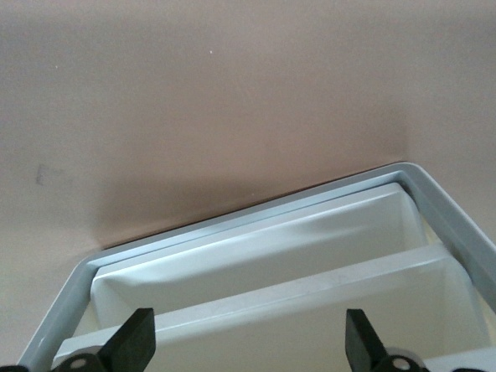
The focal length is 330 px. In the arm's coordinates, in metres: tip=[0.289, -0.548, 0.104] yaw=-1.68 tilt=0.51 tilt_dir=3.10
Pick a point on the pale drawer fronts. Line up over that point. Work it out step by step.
Pale drawer fronts: at (276, 289)
Where the gripper would land: (250, 208)
Error right in the picture ≈ 0.016 m
Error up in the picture ≈ -0.007 m
Picture right, in the arm's axes = (cos(yaw), sin(yaw)) = (cos(-1.68), sin(-1.68)) = (-0.109, -0.994)
Picture up, in the arm's axes = (-sin(yaw), cos(yaw)) = (0.994, -0.109)
Move = error right × picture right + error up × picture up = 0.016 × (-0.109, -0.994) + (-0.007) × (0.994, -0.109) = (-0.009, -0.015) m
New position = tip + move = (0.289, -0.548) + (-0.009, -0.015) = (0.280, -0.563) m
Distance to move = √((-0.009)² + (-0.015)²) = 0.017 m
Already lined up (within 0.02 m)? 0.017 < 0.02, so yes
